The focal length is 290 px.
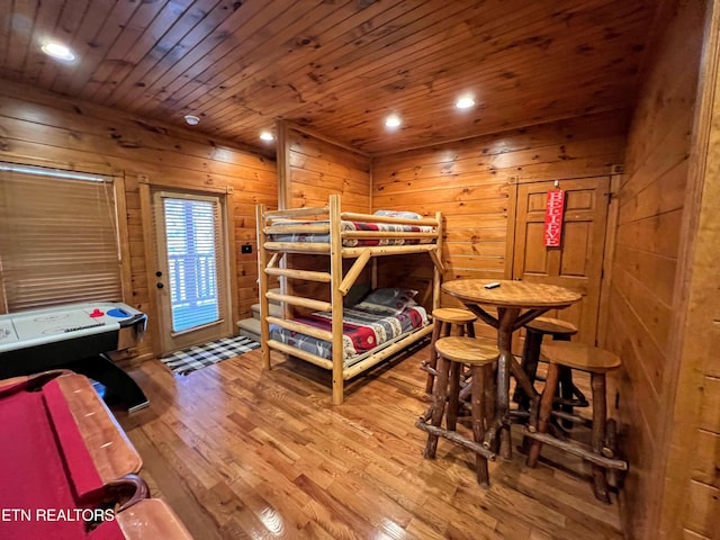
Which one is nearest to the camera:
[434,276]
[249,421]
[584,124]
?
[249,421]

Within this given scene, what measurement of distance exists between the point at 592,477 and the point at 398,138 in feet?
11.8

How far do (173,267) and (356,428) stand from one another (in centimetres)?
284

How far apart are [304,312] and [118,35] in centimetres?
263

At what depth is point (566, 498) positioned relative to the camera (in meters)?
1.56

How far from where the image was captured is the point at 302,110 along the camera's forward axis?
2.88 m

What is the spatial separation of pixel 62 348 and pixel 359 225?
7.10 ft

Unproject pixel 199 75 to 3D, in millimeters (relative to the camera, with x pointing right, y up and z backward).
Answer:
(-1245, 1507, -2266)

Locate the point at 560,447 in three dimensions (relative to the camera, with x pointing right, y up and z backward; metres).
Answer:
(1.13, -0.99, -1.64)

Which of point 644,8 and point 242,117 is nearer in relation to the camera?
point 644,8

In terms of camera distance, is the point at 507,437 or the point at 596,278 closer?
the point at 507,437

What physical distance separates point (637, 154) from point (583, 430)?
2.02 m

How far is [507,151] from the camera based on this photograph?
10.9 feet

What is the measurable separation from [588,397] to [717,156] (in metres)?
2.45

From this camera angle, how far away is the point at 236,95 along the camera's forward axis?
8.46 feet

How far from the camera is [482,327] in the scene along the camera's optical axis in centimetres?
371

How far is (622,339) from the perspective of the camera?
2.05m

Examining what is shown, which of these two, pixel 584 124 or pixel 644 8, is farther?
pixel 584 124

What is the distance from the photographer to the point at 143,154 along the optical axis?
10.2 feet

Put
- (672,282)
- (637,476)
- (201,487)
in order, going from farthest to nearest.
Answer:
(201,487) > (637,476) > (672,282)

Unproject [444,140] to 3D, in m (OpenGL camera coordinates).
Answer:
(1.07, 1.64, -3.68)

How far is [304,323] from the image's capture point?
289 centimetres

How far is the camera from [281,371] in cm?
304
